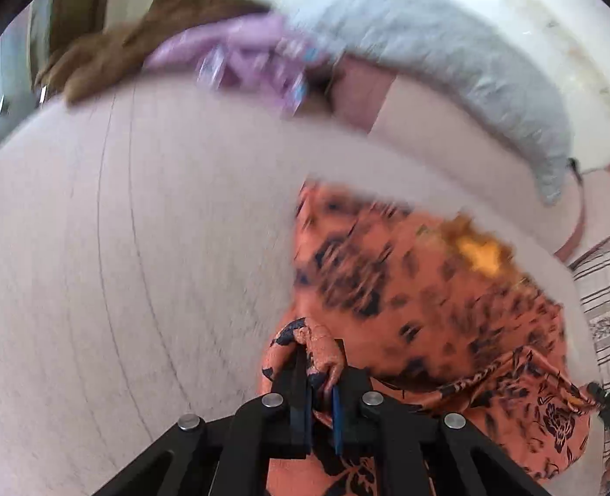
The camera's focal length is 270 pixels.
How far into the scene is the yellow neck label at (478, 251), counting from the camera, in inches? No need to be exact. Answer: 12
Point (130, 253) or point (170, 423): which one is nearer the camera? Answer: point (170, 423)
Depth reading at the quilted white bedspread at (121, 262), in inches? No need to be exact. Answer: 7
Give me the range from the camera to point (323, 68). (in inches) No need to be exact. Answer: 17
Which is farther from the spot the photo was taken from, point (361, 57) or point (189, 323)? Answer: point (361, 57)
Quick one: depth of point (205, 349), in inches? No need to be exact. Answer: 6
